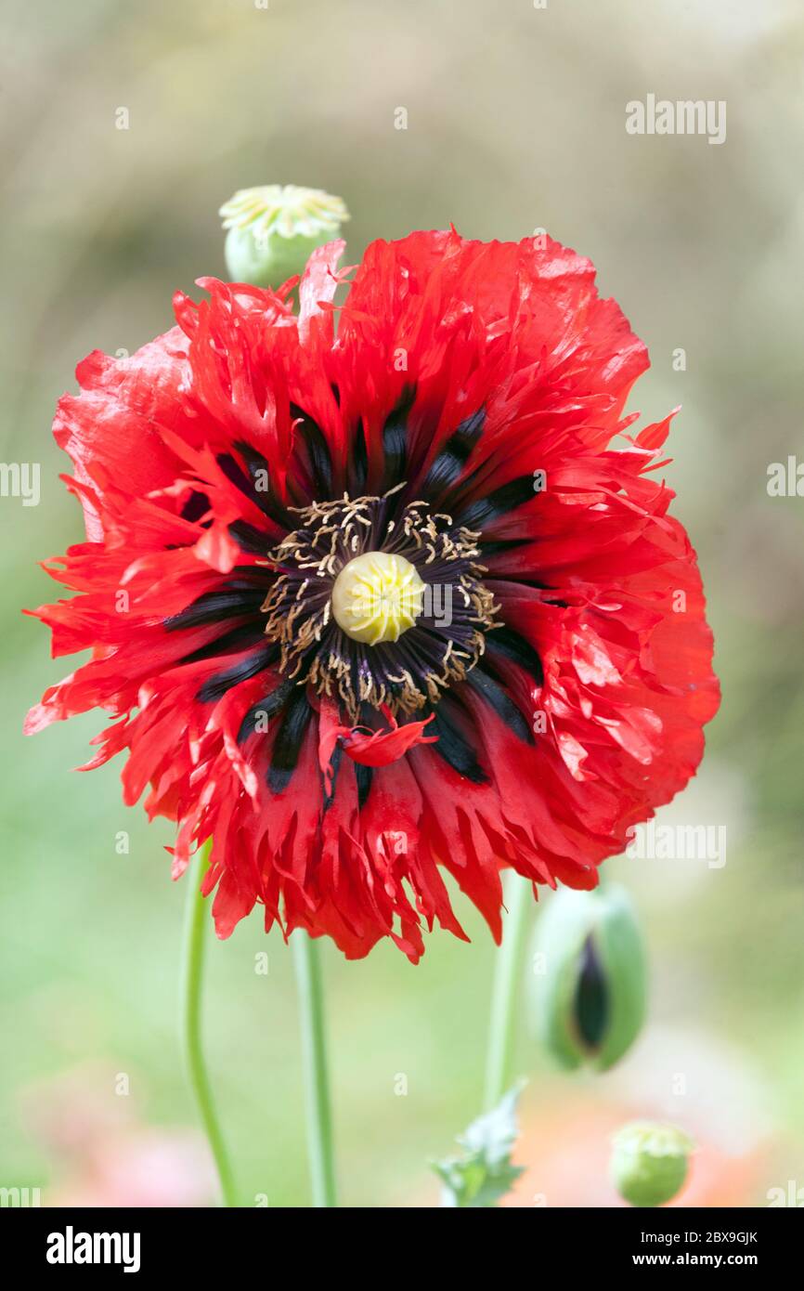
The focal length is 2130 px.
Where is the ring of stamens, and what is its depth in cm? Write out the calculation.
Pixel: (391, 652)
Edge pixels: (270, 562), (484, 642)
Apparent size = √((484 − 270)² + (642 − 562)²) = 228 px
True size ≈ 3.4 cm
Distance = focal length × true size / apparent size = 2130 × 3.4 / 228 = 31.8 cm
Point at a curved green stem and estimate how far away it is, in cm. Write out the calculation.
Pixel: (194, 1023)
Edge pixels: (196, 853), (225, 1204)
Apparent size = √((225 − 196)² + (1204 − 853)²) = 352 px
True size ≈ 5.4 cm
Distance = focal length × true size / apparent size = 2130 × 5.4 / 352 = 32.7 cm
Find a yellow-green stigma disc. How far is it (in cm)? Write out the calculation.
Pixel: (377, 596)
Edge pixels: (347, 635), (407, 560)
Apparent size = √((407 − 347)² + (635 − 560)²) = 96 px
True size ≈ 1.4 cm
Distance = focal length × true size / apparent size = 2130 × 1.4 / 96 = 31.1 cm
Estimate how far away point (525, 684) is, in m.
0.31
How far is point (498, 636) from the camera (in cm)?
31.9
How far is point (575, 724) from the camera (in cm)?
30.1
